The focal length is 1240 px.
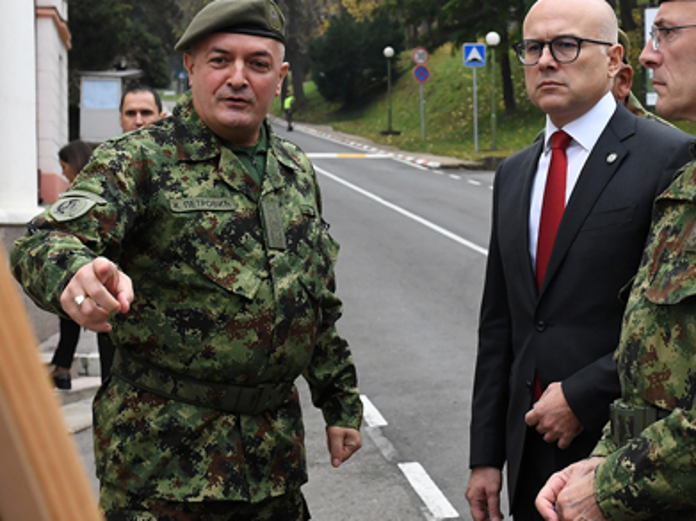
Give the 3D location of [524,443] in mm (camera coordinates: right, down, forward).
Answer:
(459, 478, 3205)

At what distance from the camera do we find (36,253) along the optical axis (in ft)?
8.52

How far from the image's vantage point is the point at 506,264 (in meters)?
3.37

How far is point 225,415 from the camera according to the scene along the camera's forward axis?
9.90 ft

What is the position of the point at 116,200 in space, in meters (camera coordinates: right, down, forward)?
(-0.52, -0.14, 2.91)

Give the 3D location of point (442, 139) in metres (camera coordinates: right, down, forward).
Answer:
(3.25, -4.16, 42.64)

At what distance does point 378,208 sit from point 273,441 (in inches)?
761

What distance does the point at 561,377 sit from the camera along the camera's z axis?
3.12m

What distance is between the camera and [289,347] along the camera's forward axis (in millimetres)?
3096

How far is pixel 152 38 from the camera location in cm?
3323

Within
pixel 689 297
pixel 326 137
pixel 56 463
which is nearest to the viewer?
pixel 56 463

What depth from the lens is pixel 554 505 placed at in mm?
2269

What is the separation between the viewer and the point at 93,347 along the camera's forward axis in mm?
10433

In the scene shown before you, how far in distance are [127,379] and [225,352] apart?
0.26 metres

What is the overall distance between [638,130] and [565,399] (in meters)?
0.79

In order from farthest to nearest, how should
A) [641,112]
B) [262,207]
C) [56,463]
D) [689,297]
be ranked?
[641,112] → [262,207] → [689,297] → [56,463]

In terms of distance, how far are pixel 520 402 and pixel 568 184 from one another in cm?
60

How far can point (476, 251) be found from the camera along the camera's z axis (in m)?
16.5

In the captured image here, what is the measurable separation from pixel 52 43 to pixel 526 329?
1715 cm

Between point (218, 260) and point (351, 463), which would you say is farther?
point (351, 463)

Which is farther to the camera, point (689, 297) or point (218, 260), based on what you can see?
point (218, 260)

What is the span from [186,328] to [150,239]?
9.3 inches

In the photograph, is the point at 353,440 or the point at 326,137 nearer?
the point at 353,440
